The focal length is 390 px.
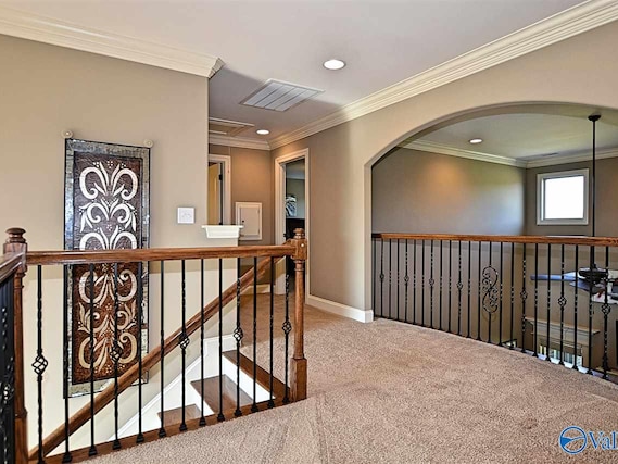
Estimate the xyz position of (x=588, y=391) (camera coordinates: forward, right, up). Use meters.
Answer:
(2.46, 1.77, -1.01)

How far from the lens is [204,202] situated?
10.9ft

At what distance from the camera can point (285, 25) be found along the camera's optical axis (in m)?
2.66

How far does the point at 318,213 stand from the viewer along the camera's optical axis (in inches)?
203

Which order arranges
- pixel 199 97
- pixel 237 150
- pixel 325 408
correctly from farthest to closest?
pixel 237 150, pixel 199 97, pixel 325 408

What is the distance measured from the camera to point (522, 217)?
7.72m

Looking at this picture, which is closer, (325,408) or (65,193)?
(325,408)

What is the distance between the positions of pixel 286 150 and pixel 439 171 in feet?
8.16

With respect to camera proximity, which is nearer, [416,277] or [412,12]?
[412,12]

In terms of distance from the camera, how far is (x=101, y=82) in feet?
9.52

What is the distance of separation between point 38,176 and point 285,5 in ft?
6.50

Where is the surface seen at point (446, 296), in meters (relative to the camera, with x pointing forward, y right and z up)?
(6.40, 2.26, -1.05)

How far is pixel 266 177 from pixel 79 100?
3.53 m

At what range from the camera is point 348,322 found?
14.3 ft

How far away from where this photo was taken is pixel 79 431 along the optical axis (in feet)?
9.95

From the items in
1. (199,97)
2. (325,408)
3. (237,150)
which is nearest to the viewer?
(325,408)

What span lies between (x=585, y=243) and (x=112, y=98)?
356cm

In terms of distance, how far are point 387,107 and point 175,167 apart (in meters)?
2.18

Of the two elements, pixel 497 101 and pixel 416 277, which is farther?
pixel 416 277

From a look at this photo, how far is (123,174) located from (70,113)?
524 millimetres

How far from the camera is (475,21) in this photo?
8.42ft

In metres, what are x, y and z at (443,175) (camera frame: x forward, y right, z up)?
(6.36, 2.19, 0.92)

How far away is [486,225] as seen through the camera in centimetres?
695
